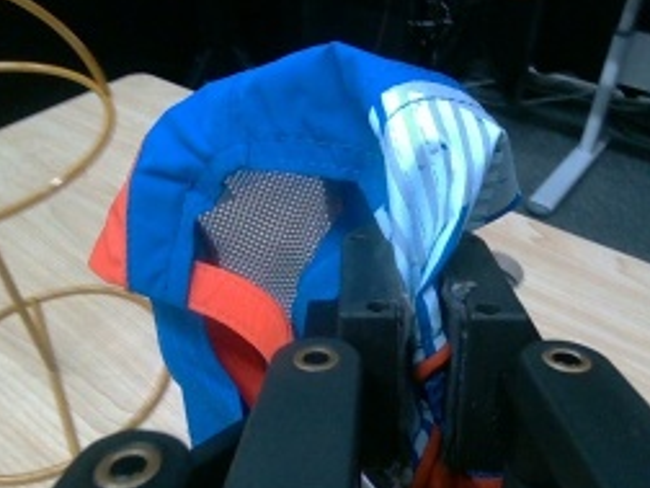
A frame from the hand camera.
Is pixel (x=236, y=187) at a shallower depth than pixel (x=96, y=29)? yep
Which is at a greater distance from the camera, pixel (x=553, y=96) or pixel (x=107, y=52)? pixel (x=553, y=96)
Which is nearer in depth, pixel (x=179, y=166) or pixel (x=594, y=182)? pixel (x=179, y=166)
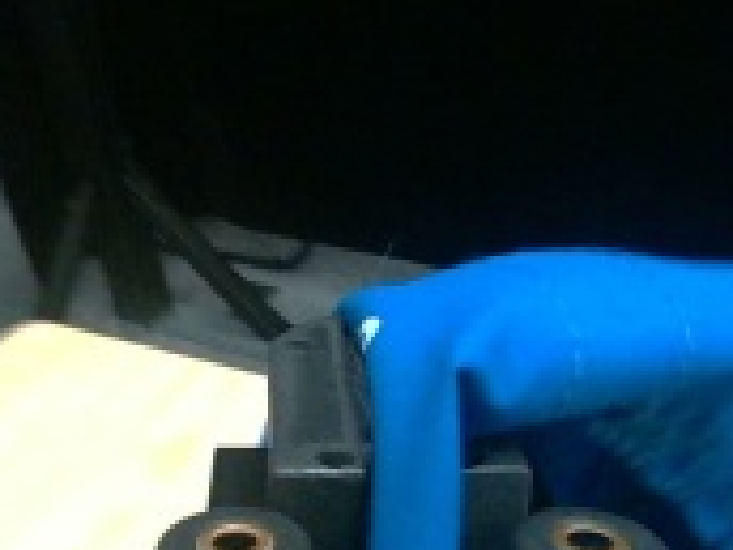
Is pixel (x=526, y=6) at a shallower depth than pixel (x=419, y=466)? nope
Which is at a greater distance from the camera, pixel (x=492, y=138) or pixel (x=40, y=449)? pixel (x=492, y=138)
Which is nearer in depth, pixel (x=245, y=44) or pixel (x=730, y=368)? pixel (x=730, y=368)
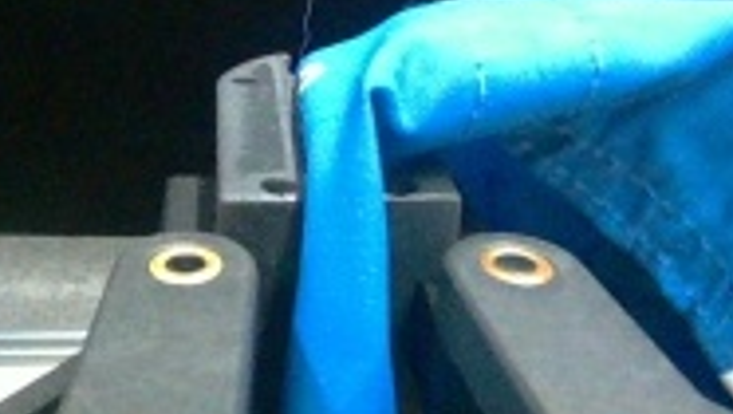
Is pixel (x=407, y=348) at a shallower depth than pixel (x=25, y=262)? yep
Which is at a greater distance from the camera, pixel (x=490, y=360) or pixel (x=222, y=5)? pixel (x=222, y=5)
Which is nearer in depth, pixel (x=175, y=41) or pixel (x=230, y=214)? pixel (x=230, y=214)
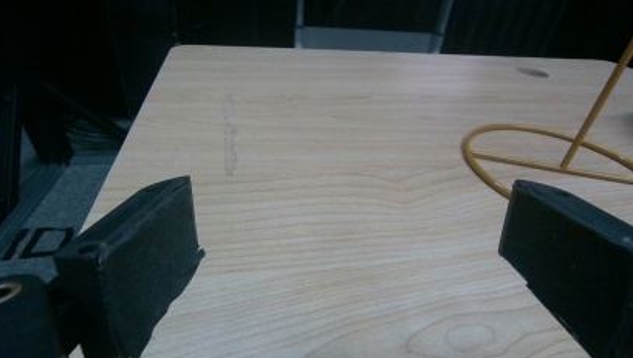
Is pixel (x=584, y=253) at a shallower depth than pixel (x=376, y=237)? yep
Which is at a greater distance from the camera, pixel (x=613, y=132) or pixel (x=288, y=219)? pixel (x=613, y=132)
Which is nearer in depth, pixel (x=590, y=220) or pixel (x=8, y=117)? pixel (x=590, y=220)
